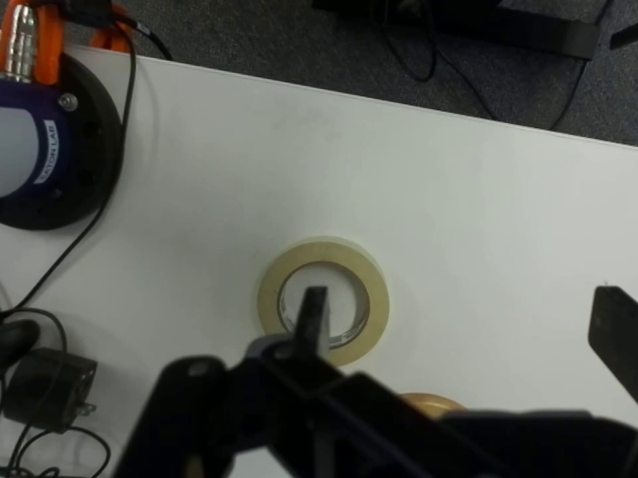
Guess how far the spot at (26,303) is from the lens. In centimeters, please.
The spot at (26,303) sits about 48.7 centimeters away.
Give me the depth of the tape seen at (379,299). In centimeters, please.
I'd say 43.2 centimeters.
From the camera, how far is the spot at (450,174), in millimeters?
I'd say 415 millimeters.
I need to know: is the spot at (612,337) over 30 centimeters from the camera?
no
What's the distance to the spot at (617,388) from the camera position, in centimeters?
43.0 centimeters.
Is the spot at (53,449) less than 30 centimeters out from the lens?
no
